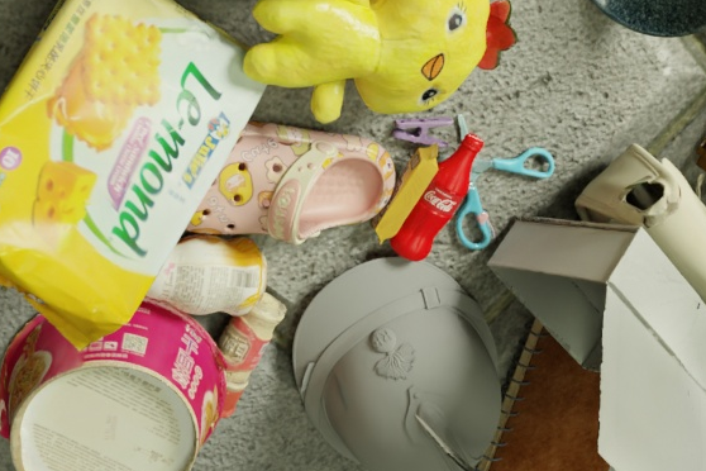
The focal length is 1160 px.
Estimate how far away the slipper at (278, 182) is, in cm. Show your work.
Edges: (215, 179), (391, 196)
Actual size parallel to the image plane: about 13.7 cm
Apparent size = sqrt((391 - 215)^2 + (196 - 179)^2) = 177 px
Distance = focal length * actual size / apparent size = 1160 * 13.7 / 177 = 89.8 cm
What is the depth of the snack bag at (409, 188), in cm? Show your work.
Edges: (434, 144), (381, 243)
Actual size parallel to the image plane: about 9.3 cm
Apparent size = sqrt((434 - 381)^2 + (243 - 144)^2) = 112 px
Distance = focal length * actual size / apparent size = 1160 * 9.3 / 112 = 96.3 cm
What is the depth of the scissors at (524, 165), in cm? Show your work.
Edges: (463, 115), (463, 248)
Actual size parallel to the image plane: about 11.5 cm
Apparent size = 248 - 115 = 133 px
Distance = focal length * actual size / apparent size = 1160 * 11.5 / 133 = 100.3 cm
